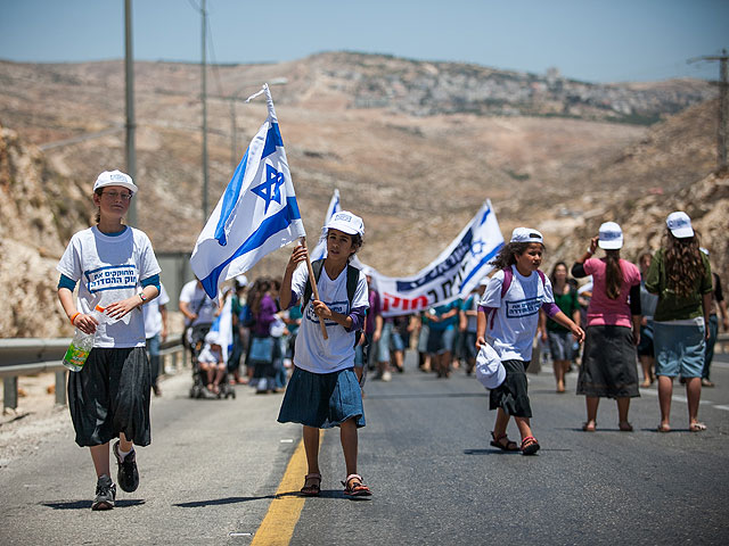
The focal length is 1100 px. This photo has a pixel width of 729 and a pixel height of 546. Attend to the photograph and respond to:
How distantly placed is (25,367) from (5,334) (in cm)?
897

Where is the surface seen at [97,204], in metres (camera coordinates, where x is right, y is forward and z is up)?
(-1.72, 7.09, 0.44)

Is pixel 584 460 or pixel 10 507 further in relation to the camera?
pixel 584 460

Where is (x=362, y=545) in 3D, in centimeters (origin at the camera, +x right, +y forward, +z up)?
(-1, 560, -138)

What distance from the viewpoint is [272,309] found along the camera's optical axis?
55.7ft

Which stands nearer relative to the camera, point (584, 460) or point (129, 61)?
point (584, 460)

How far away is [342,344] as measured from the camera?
279 inches

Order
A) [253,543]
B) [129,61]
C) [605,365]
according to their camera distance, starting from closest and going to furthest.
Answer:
[253,543] < [605,365] < [129,61]

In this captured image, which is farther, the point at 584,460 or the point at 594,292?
the point at 594,292

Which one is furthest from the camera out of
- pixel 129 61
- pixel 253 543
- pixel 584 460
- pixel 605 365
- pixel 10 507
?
pixel 129 61

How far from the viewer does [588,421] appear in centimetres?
1056

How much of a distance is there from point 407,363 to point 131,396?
2125 centimetres

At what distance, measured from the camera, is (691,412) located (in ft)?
34.2

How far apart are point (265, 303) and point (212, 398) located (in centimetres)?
185

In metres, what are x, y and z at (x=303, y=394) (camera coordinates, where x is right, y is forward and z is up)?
(-0.39, 7.04, -0.77)

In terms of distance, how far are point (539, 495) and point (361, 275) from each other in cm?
180

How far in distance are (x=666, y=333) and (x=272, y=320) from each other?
24.9 ft

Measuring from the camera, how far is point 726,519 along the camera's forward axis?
6.15 meters

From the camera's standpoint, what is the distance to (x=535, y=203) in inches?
3054

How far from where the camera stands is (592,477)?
25.2 feet

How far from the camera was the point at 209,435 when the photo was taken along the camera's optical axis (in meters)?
10.9

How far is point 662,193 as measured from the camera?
45.5 m

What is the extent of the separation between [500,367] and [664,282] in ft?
8.07
